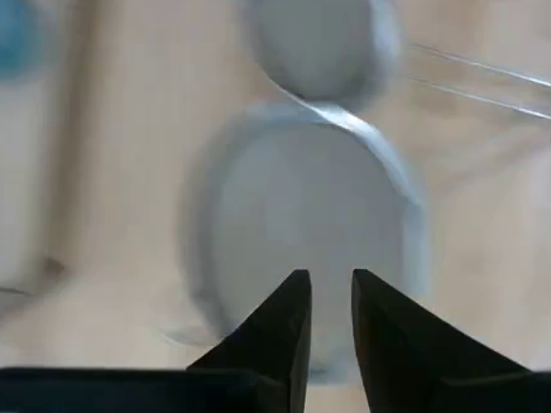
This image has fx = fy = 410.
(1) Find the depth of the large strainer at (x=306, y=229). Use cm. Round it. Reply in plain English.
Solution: It's 30 cm away.
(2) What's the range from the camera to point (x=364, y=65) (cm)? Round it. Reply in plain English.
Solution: Roughly 30 cm from the viewpoint.
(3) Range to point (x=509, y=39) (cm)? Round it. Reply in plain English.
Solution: Close to 33 cm.
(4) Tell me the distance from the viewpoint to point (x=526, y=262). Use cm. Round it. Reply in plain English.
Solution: Point (x=526, y=262) sits about 34 cm away.
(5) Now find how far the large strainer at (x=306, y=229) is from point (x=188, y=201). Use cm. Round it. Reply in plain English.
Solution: Just about 10 cm.
